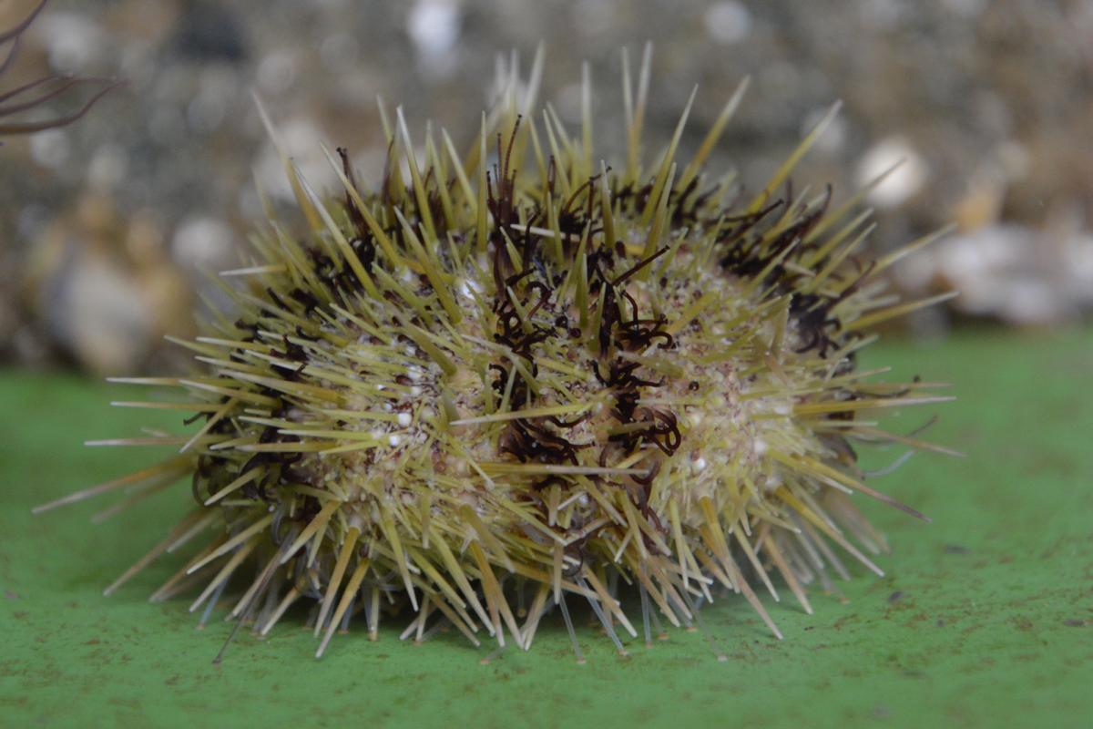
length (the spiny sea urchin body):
0.048 metres
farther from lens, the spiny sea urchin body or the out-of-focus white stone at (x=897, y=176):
the out-of-focus white stone
